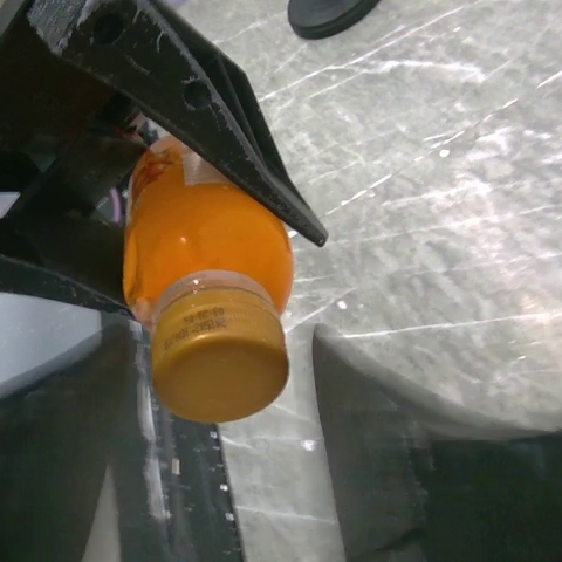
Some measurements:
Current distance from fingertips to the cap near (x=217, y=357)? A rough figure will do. 3 centimetres.
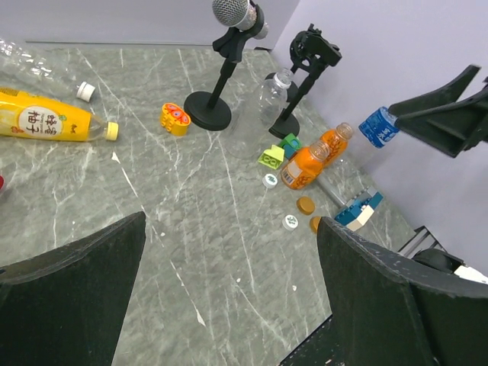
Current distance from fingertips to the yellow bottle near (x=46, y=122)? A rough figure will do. 42 centimetres.
